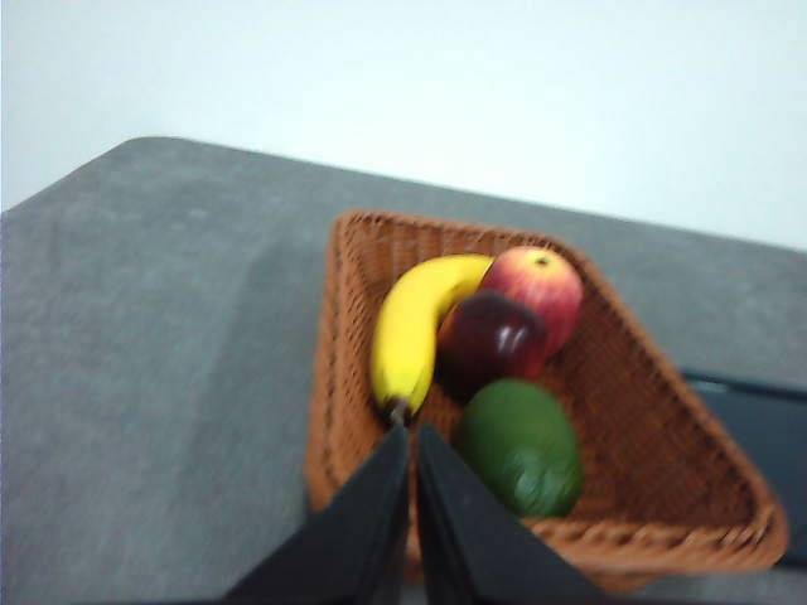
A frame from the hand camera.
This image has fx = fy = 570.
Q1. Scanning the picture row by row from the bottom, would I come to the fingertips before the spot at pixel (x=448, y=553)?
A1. No

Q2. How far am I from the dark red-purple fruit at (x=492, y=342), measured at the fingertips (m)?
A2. Around 0.192 metres

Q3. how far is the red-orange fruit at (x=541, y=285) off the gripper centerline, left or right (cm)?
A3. Right by 7.8 centimetres

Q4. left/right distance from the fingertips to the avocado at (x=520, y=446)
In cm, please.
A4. Right by 4.4 centimetres

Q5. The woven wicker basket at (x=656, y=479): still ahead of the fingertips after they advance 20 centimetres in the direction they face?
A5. No

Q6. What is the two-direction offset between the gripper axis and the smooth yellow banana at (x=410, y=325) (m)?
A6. Left by 0.002 metres / down by 0.055 metres

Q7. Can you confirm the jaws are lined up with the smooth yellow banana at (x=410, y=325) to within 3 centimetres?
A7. No

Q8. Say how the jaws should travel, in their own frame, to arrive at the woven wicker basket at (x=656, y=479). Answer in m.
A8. Right by 0.118 metres / down by 0.109 metres / forward by 0.129 metres

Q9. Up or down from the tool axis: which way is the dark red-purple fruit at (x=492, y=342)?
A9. Down

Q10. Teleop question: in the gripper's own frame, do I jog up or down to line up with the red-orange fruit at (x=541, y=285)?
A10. Down

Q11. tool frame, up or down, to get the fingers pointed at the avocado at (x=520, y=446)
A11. Down

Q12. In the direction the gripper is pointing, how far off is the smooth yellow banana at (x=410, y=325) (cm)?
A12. Around 19.5 centimetres

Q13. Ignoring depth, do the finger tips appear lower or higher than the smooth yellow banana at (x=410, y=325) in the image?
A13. Lower

